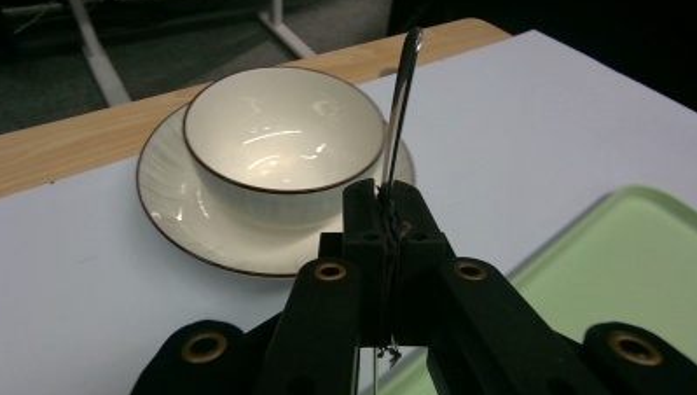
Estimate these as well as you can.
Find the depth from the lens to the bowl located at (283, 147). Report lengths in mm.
Its depth is about 255 millimetres.
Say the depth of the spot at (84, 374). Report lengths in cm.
Close to 17.6 centimetres.
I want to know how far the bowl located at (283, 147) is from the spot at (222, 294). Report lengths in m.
That's roughly 0.102 metres.
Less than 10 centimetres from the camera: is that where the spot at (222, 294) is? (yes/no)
no
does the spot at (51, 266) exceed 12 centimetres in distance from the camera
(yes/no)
yes
